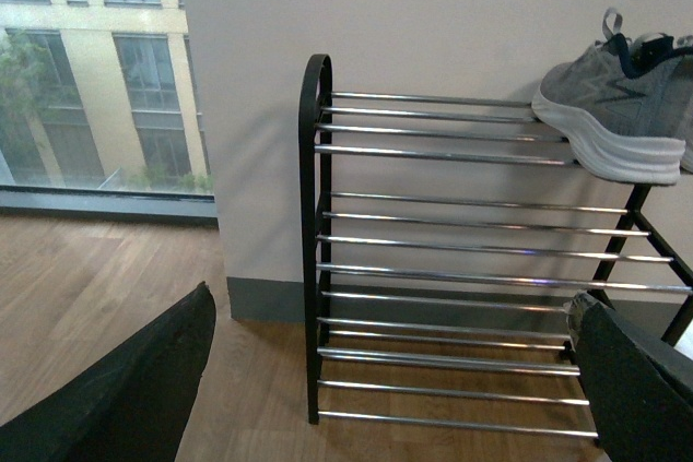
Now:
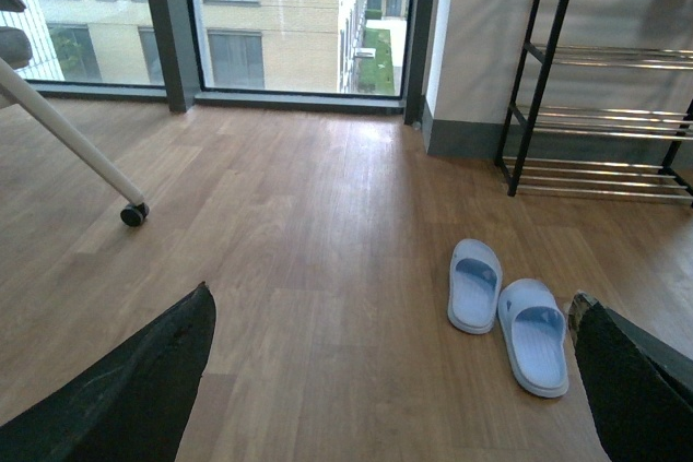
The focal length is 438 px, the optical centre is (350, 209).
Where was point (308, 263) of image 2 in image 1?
hidden
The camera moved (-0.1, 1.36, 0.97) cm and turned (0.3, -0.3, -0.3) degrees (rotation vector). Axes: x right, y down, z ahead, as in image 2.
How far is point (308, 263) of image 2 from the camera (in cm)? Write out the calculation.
In image 1: hidden, so can't triangulate
Depth ≈ 89.3 cm
